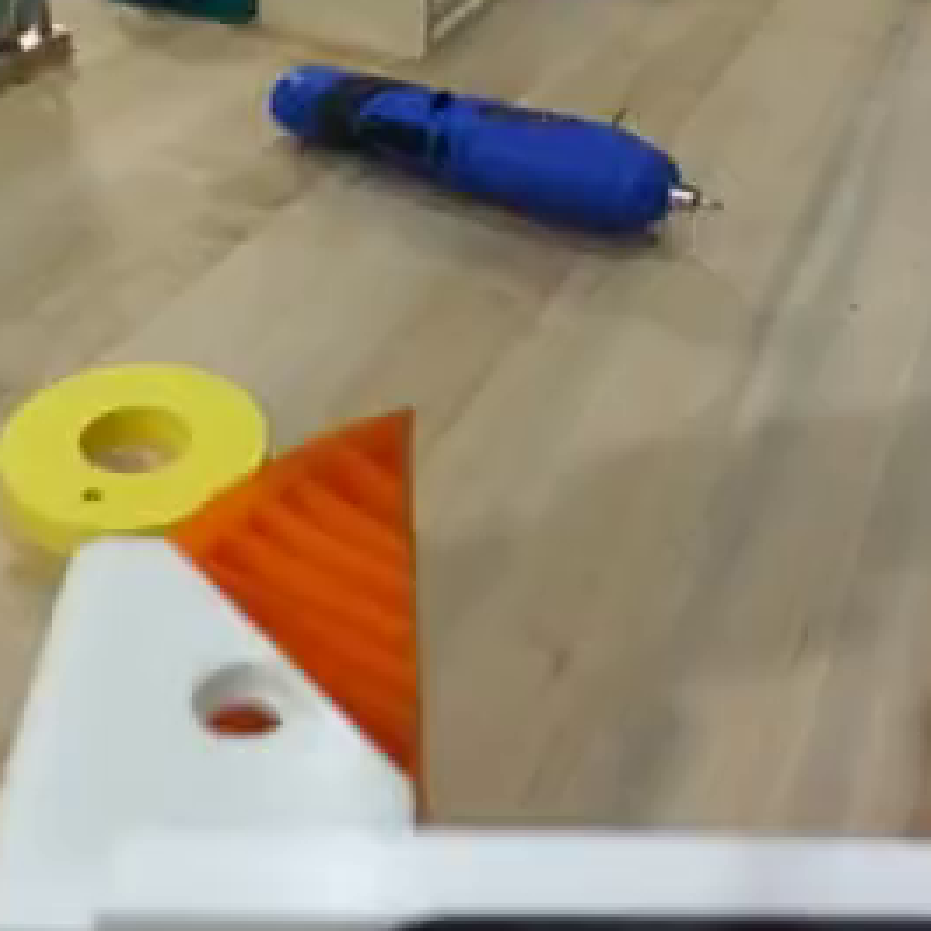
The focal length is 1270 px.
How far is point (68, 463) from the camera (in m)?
0.42
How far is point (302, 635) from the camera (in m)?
0.14
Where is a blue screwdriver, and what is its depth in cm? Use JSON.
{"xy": [568, 169], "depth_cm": 56.6}
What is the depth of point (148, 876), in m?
0.11
